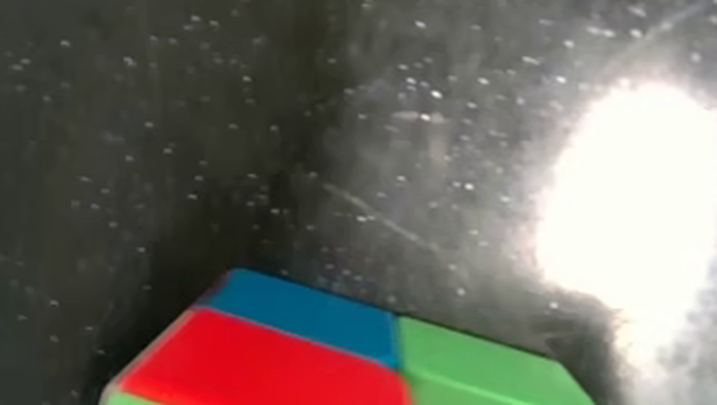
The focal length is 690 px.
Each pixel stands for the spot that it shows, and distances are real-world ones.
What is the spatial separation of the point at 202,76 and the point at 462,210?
0.141 feet

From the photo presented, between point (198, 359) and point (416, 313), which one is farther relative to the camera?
point (416, 313)

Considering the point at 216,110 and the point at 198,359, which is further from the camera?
the point at 216,110

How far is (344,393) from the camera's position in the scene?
0.231ft

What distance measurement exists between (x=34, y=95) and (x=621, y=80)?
86mm

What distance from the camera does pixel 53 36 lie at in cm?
10.1

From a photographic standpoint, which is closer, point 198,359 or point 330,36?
point 198,359

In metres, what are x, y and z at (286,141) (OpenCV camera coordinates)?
(-0.011, -0.009, 0.102)

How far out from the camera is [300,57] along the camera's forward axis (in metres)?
0.101

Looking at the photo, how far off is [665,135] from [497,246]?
0.092 ft

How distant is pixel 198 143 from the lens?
10.2 cm

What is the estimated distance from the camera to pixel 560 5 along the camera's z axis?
0.325 ft

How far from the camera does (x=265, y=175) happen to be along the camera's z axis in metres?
0.102

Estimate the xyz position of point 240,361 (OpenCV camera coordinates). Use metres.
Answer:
(-0.012, 0.017, 0.070)

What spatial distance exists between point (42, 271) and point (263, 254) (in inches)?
1.38

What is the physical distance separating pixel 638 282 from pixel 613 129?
0.074 ft

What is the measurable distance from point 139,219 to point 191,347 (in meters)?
0.039

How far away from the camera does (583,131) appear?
101 mm

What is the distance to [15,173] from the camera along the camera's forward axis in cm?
10.3

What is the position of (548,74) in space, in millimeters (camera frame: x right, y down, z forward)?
(27, -18, 100)

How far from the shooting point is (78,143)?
10.2cm
